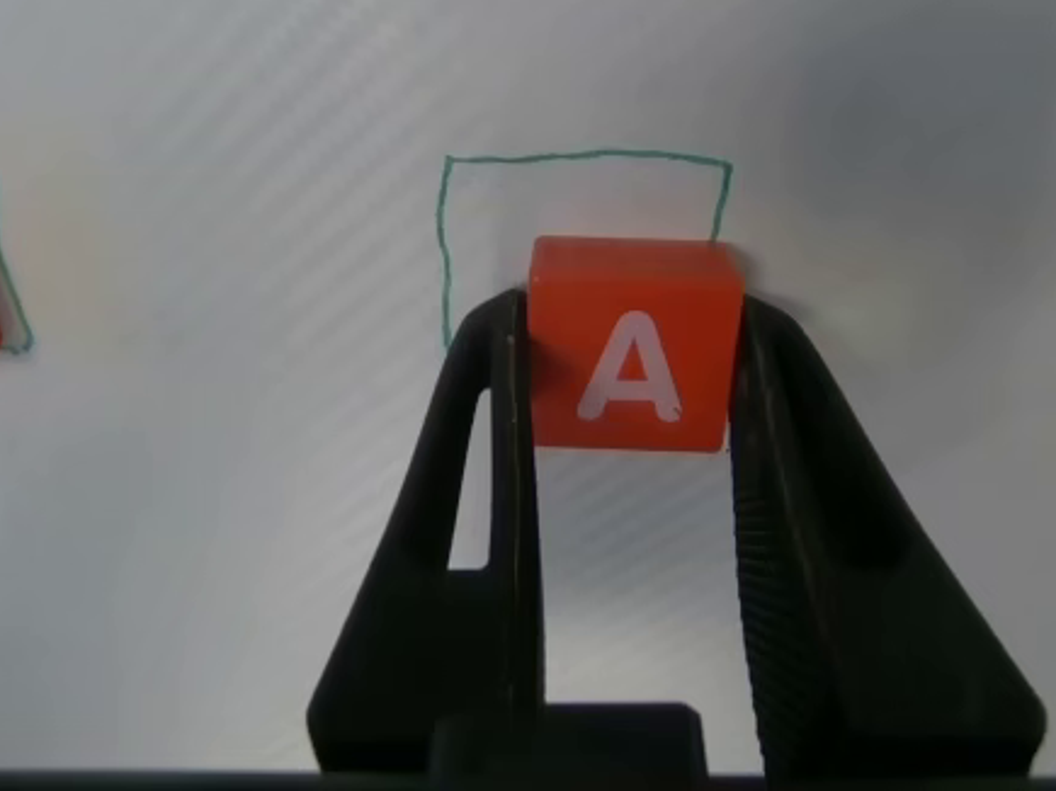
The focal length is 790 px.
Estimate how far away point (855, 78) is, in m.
0.107
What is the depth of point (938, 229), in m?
0.116
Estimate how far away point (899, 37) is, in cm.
10.5
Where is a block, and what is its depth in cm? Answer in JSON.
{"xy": [632, 297], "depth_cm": 10.8}
